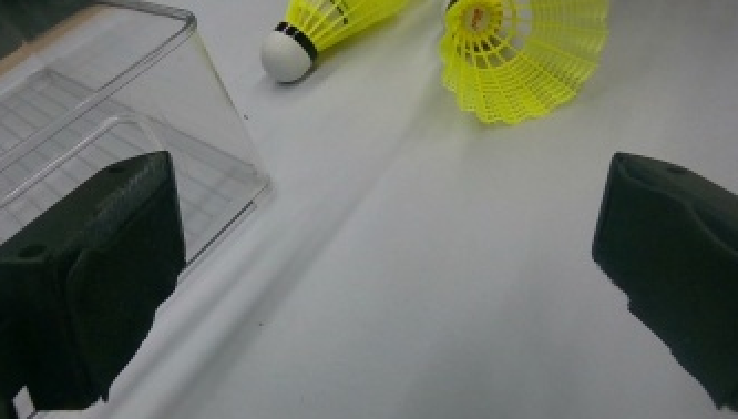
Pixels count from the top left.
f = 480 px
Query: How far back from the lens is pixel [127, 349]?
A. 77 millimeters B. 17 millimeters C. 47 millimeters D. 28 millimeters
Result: A.
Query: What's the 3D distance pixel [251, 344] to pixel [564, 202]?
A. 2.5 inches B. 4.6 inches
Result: B.
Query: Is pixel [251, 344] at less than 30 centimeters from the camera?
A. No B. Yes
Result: B.
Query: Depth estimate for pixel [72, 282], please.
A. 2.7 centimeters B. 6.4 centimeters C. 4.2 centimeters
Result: B.
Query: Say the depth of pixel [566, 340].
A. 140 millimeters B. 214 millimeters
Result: A.
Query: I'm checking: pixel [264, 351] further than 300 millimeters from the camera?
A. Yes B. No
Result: B.
